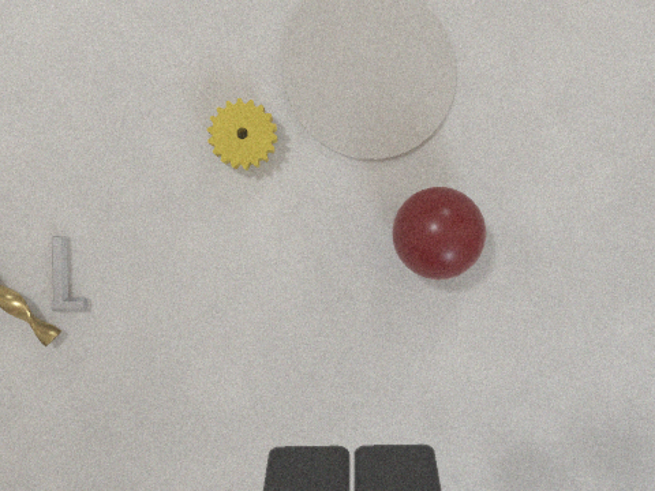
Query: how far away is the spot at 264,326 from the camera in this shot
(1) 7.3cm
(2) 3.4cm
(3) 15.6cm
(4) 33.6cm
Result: 4
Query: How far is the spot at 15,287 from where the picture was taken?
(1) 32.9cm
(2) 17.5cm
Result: 1
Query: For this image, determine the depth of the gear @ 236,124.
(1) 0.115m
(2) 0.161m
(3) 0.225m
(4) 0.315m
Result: 4
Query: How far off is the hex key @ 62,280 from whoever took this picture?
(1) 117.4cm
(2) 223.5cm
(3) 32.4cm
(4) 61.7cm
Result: 3
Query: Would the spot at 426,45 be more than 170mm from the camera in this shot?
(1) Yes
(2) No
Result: 1
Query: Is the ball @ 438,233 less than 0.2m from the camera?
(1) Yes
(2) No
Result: 2
